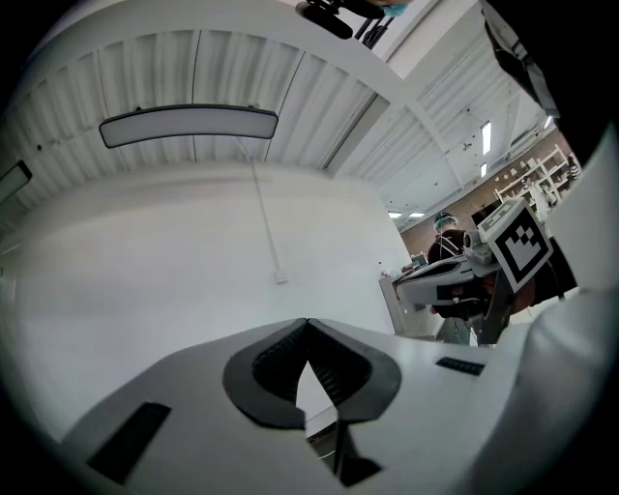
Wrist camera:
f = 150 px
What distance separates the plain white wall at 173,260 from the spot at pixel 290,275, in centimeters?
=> 81 centimeters
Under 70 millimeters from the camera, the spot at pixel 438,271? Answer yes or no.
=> no
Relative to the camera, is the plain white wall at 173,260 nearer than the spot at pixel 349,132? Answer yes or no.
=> yes
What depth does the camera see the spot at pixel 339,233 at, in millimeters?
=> 1435 millimeters
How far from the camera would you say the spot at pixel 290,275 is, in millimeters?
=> 1058 millimeters
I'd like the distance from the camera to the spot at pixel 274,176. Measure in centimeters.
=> 138 centimeters
